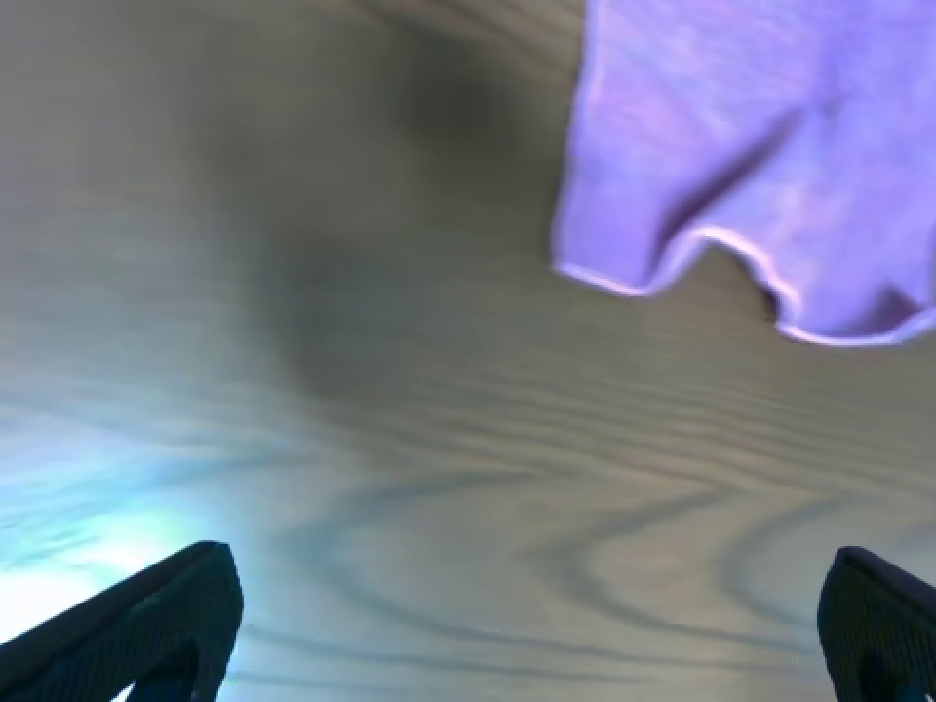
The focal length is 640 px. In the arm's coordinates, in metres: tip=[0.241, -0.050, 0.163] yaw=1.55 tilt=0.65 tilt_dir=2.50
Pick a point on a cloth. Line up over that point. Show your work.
Cloth: pixel (775, 158)
Going straight down, the gripper lands at: (346, 458)
Error right in the picture ≈ 0.195 m
Error up in the picture ≈ 0.141 m
Picture right, in the arm's axes = (cos(yaw), sin(yaw)) = (cos(1.55), sin(1.55)) = (0.021, 1.000)
Picture up, in the arm's axes = (-sin(yaw), cos(yaw)) = (-1.000, 0.021)
Move = error right × picture right + error up × picture up = 0.195 × (0.021, 1.000) + 0.141 × (-1.000, 0.021) = (-0.137, 0.198) m
Target = tip + move = (0.241, -0.050) + (-0.137, 0.198) = (0.104, 0.148) m
Distance to move = √((-0.137)² + 0.198²) = 0.241 m
Already lined up (within 0.02 m)? 0.241 ≥ 0.02, so no
